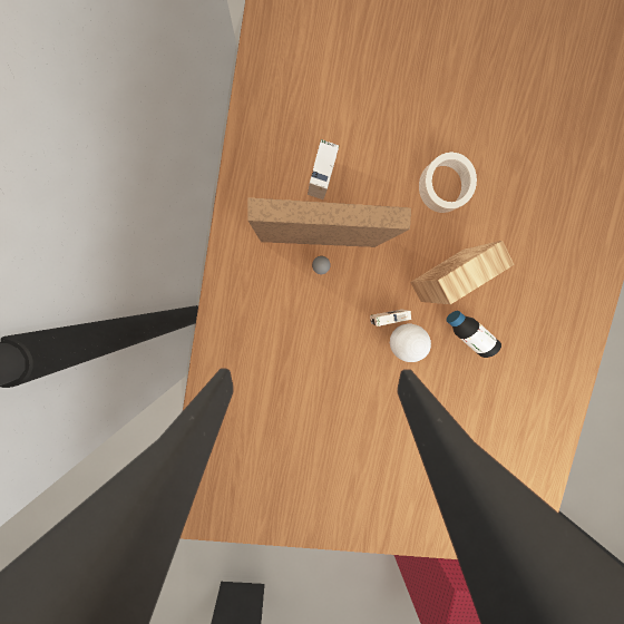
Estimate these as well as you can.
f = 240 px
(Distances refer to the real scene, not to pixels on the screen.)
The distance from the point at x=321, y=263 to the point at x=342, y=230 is 93 mm.
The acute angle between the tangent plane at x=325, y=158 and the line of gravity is 90°.
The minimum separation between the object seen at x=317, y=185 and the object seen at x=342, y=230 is 54 mm.
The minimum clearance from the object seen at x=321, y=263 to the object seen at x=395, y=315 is 121 mm.
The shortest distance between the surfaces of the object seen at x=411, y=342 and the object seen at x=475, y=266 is 49 mm.
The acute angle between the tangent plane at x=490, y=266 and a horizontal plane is 0°.
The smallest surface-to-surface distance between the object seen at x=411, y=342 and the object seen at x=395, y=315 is 7 mm.
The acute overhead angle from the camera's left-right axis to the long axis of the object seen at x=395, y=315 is 10°.
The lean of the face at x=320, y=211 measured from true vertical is 90°.
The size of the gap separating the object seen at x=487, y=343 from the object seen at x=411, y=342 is 57 mm.
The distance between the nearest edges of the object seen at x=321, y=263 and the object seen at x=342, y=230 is 23 mm.
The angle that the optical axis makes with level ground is 83°.
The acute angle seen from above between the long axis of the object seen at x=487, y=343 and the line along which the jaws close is 39°.
